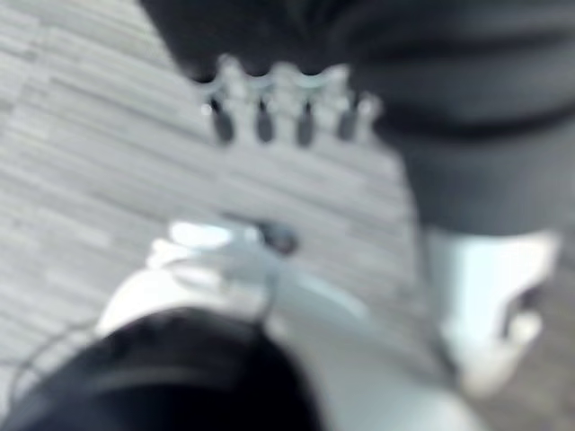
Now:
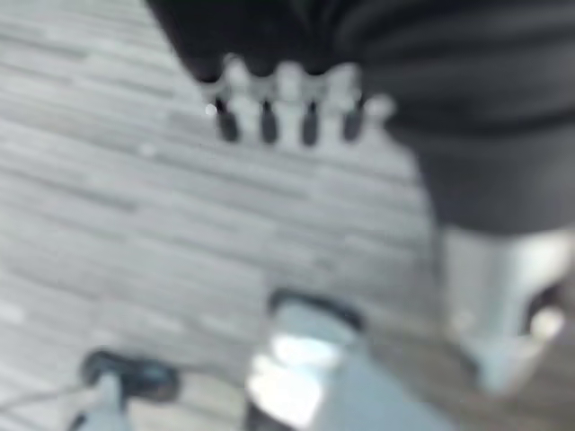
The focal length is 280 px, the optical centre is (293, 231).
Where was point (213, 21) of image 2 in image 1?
moved
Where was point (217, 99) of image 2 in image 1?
on the gripper
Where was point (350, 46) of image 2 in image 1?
on the gripper
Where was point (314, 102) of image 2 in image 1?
on the gripper
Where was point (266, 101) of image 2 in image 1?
on the gripper
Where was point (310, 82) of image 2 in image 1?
moved
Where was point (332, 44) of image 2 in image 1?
on the gripper
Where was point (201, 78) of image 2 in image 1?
on the gripper
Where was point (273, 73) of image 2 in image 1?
on the gripper
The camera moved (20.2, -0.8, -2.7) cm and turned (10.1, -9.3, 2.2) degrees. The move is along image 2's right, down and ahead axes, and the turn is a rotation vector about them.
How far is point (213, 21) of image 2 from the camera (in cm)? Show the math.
Same point in image 1: it moved, so can't triangulate
Depth ~ 14.8 cm
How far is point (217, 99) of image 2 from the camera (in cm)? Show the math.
Same point in image 1: it moves with the camera, so can't triangulate
Depth ~ 21.3 cm
